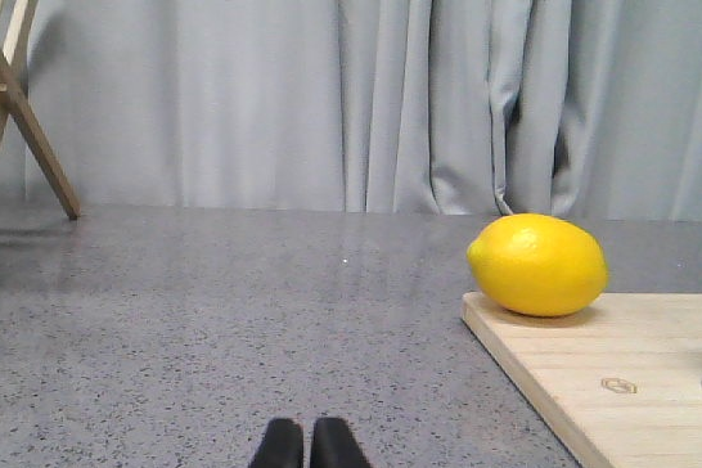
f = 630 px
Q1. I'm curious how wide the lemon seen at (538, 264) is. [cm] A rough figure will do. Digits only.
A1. 8

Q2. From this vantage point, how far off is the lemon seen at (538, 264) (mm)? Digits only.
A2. 380

